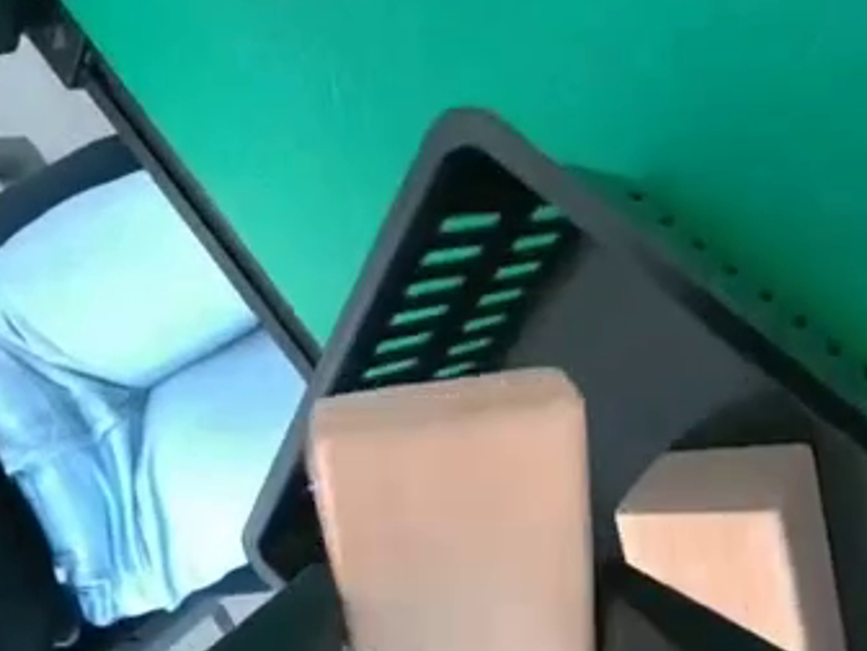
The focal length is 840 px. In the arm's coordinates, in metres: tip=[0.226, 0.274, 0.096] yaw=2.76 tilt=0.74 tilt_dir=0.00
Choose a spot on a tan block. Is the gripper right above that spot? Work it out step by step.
Tan block: pixel (460, 592)
Going straight down, the gripper lands at: (458, 592)
Gap right in the picture ≈ 0.007 m
Gap up in the picture ≈ 0.010 m
Picture right, in the arm's axes = (cos(yaw), sin(yaw)) = (cos(2.76), sin(2.76)) = (-0.928, 0.372)
Picture up, in the arm's axes = (-sin(yaw), cos(yaw)) = (-0.372, -0.928)
Move = gap right × picture right + gap up × picture up = 0.007 × (-0.928, 0.372) + 0.010 × (-0.372, -0.928) = (-0.010, -0.007) m
Target = tip + move = (0.226, 0.274) + (-0.010, -0.007) = (0.216, 0.267) m
Distance to move = √((-0.010)² + (-0.007)²) = 0.012 m
Lined up (within 0.02 m)? 0.012 < 0.02, so yes
